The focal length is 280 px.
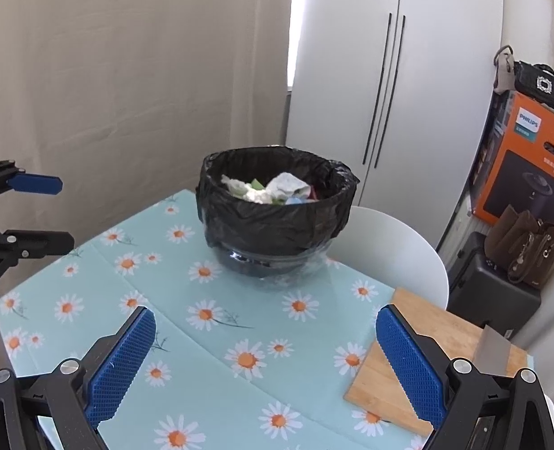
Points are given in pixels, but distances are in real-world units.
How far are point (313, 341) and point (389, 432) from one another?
0.189 meters

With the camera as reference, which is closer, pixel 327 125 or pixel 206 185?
pixel 206 185

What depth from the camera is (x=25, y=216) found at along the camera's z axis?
50.2 centimetres

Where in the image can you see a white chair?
[392,251]

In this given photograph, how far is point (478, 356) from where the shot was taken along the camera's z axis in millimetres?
350

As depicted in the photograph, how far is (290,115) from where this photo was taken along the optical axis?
4.746 ft

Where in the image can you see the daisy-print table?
(217, 364)

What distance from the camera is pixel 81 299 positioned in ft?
1.289

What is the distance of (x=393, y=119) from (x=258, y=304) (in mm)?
1115

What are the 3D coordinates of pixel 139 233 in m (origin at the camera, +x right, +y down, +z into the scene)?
(-0.306, 0.019, 0.562)

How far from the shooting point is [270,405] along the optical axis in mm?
308

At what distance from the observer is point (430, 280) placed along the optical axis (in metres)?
0.507

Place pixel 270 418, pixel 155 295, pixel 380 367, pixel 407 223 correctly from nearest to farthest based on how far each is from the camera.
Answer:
pixel 270 418
pixel 380 367
pixel 155 295
pixel 407 223

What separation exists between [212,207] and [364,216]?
36.5 centimetres

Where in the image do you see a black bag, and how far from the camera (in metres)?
[276, 215], 0.360 metres

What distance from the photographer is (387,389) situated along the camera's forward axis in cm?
31.9

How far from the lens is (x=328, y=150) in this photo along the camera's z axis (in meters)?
1.426

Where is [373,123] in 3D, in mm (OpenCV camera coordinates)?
(473, -493, 1221)

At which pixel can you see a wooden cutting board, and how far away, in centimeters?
(383,382), 32.9 centimeters

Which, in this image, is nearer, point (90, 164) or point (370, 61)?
point (90, 164)

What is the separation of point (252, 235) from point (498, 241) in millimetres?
899
